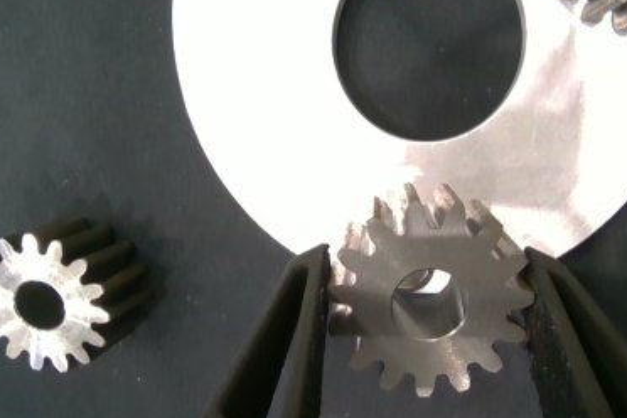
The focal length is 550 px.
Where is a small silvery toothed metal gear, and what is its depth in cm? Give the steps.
Location: (64, 290)
Endpoints: (44, 229), (78, 361)
Span in the image = √((78 - 44)² + (361 - 229)²) = 136 px
True span ≈ 3.9 cm
Depth = focal length · true span / span in the image = 550 · 3.9 / 136 = 15.8 cm
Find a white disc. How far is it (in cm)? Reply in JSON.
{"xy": [555, 159], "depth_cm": 15.0}
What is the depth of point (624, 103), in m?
0.14
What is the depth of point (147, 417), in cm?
19.1
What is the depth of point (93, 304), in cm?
15.2
